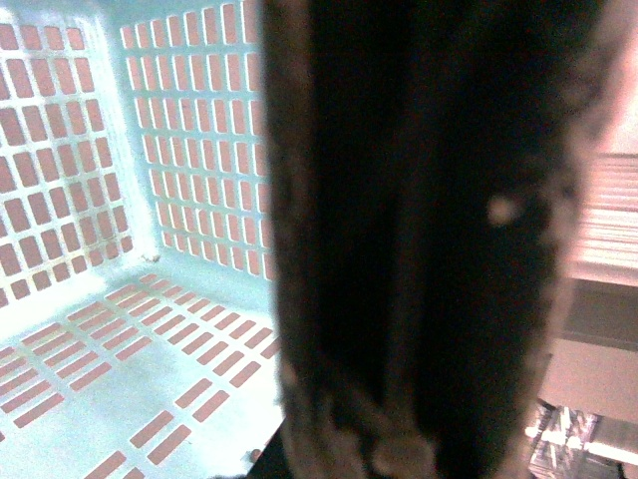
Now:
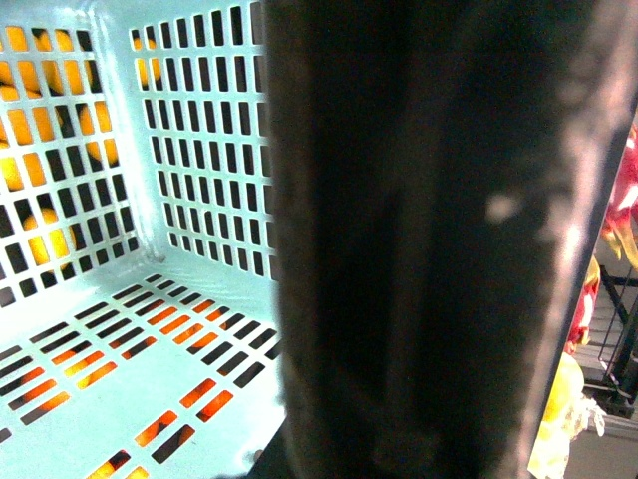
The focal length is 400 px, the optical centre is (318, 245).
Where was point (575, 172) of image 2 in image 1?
moved
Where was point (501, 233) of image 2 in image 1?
on the gripper
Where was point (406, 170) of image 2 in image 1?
moved
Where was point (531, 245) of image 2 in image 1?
on the gripper
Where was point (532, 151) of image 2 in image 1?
on the gripper
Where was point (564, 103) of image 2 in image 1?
on the gripper
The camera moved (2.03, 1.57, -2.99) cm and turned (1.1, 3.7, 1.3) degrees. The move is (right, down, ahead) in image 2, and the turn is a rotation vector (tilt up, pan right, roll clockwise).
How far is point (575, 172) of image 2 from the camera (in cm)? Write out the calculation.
Match in image 1: it moved, so can't triangulate
Estimated depth ≈ 8.3 cm
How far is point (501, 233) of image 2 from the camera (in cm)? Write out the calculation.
Match in image 1: it moves with the camera, so can't triangulate
Estimated depth ≈ 8.0 cm
